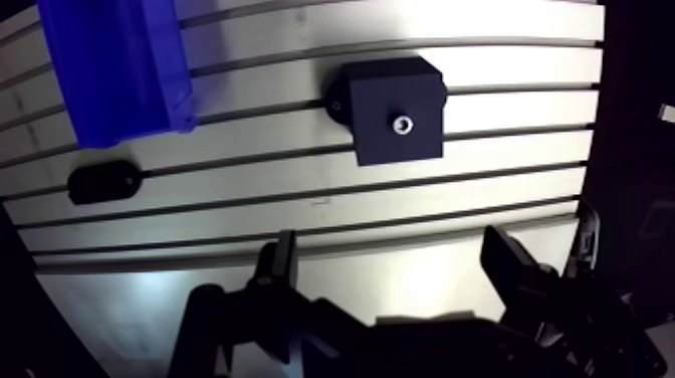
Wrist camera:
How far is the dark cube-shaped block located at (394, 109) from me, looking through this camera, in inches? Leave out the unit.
11.7
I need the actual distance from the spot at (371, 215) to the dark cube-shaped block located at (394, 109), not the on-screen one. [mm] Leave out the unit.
164
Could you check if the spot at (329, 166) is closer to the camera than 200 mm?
No.
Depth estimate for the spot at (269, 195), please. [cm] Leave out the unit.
42.6
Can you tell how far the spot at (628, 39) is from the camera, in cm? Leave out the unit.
116.7
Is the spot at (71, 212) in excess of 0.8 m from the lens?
No.
